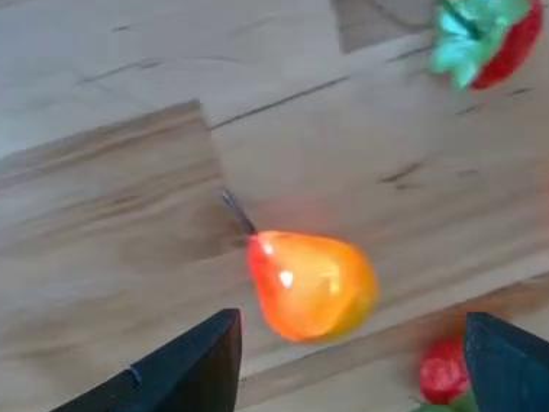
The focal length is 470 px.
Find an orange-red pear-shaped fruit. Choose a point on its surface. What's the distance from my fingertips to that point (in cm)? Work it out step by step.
Where the fingertips would meet: pixel (350, 334), depth ≈ 11.0 cm
Orange-red pear-shaped fruit: pixel (312, 270), depth ≈ 11.8 cm
Ahead = object depth - fingertip depth = 11.8 - 11.0 = 0.8 cm
Right of the fingertips ≈ -0.9 cm
Down from the fingertips ≈ -1.4 cm
Total distance = √(ahead² + right² + down²) = √(0.8² + (-0.9)² + (-1.4)²) = 1.8 cm
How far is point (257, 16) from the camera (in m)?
0.12
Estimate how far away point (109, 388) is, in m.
0.07
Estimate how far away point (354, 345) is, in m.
0.16
